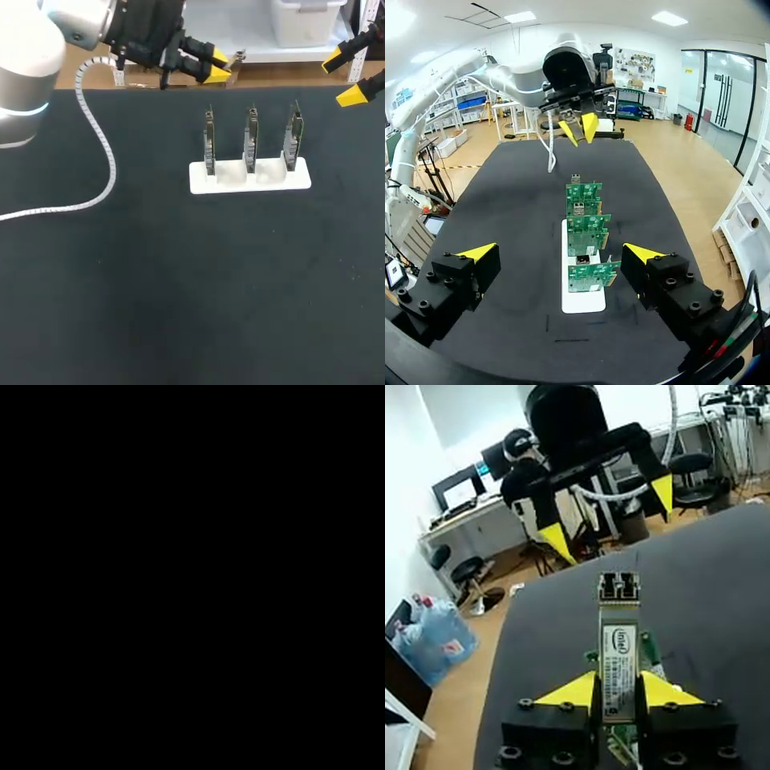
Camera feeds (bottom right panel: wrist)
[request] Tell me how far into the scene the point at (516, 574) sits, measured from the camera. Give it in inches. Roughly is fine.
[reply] 111 inches
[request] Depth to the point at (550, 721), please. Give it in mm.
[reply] 79 millimeters
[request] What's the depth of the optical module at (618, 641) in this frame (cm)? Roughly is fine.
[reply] 11 centimeters
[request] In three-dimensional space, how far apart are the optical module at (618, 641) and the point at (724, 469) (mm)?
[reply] 2868 millimeters
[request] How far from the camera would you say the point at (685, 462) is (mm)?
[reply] 1874 millimeters
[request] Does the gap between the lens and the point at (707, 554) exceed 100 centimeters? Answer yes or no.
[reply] no
